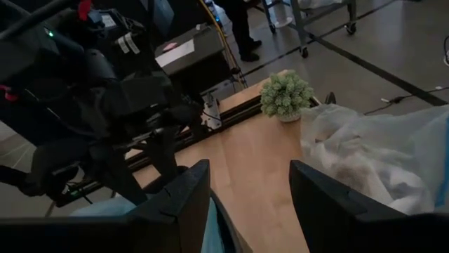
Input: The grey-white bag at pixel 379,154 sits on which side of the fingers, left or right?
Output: right
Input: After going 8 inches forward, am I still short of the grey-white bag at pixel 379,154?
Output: Yes
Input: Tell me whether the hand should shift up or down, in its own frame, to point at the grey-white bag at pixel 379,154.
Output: Down
